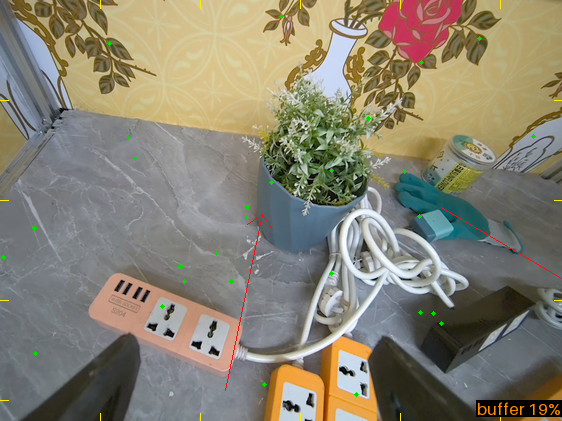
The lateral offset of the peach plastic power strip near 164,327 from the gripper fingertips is 90 mm to the left.
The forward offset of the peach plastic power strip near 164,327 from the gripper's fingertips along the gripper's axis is 112 mm.
